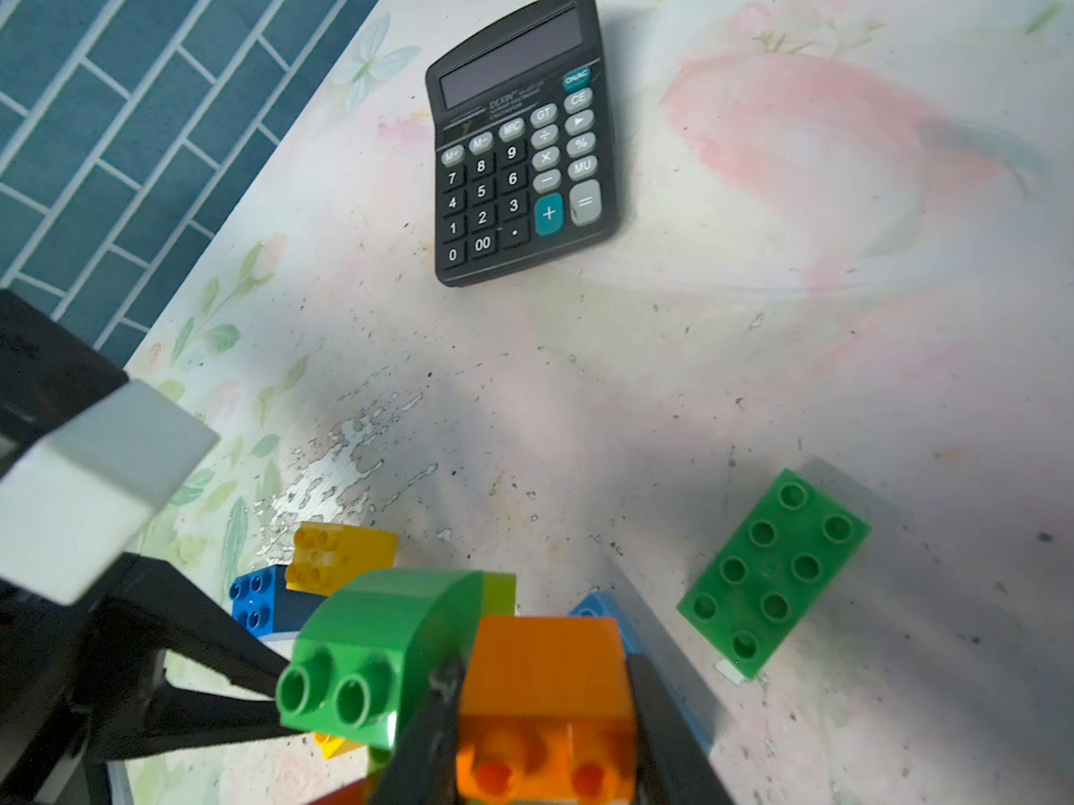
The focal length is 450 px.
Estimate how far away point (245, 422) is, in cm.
35.6
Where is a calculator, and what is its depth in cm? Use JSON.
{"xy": [525, 199], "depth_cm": 27.2}
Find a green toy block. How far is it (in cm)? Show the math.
Pixel: (785, 555)
Opposite edges: (712, 644), (830, 497)
Apparent size = sqrt((830 - 712)**2 + (644 - 497)**2) = 189 px
Real size ~ 6.4 cm
Distance = focal length * real size / apparent size = 450 * 6.4 / 189 = 15.2 cm
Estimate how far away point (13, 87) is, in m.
0.395
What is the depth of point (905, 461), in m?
0.172
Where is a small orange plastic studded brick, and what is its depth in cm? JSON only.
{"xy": [337, 551], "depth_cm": 22.7}
